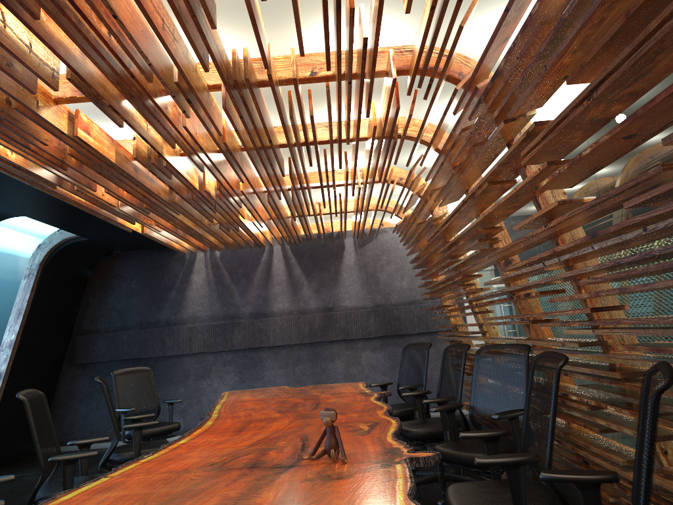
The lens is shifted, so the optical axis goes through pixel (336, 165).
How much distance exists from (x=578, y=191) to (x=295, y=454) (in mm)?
3691

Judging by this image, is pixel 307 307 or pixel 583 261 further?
pixel 307 307

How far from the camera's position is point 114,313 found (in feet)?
31.6

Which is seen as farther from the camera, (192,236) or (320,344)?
(320,344)

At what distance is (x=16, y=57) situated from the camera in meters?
2.95

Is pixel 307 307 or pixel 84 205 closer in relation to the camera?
pixel 84 205

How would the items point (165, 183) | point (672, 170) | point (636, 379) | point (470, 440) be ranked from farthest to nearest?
point (165, 183)
point (470, 440)
point (636, 379)
point (672, 170)

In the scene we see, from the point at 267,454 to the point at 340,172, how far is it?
398 cm

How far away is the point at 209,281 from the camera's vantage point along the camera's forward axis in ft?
32.0

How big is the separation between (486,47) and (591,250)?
1154 millimetres

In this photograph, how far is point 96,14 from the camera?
8.65 ft

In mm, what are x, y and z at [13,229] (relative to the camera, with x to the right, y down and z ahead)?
(-5478, 1082, 9775)

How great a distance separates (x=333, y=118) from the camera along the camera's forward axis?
19.7 feet

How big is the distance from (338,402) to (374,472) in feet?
9.17

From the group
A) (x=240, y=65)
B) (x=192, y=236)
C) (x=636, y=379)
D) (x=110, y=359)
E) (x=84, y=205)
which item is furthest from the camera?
(x=110, y=359)

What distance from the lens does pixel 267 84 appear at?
394cm

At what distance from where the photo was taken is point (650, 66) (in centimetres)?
204

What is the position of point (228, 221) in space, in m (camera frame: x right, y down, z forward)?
(-1.38, 0.71, 7.36)

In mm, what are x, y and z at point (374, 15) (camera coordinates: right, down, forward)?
(198, -776, 2972)

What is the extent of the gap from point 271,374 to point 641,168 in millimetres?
6894

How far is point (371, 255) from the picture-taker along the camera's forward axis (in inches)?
388

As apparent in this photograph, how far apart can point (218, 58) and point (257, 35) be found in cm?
40

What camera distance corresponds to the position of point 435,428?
4.89 m
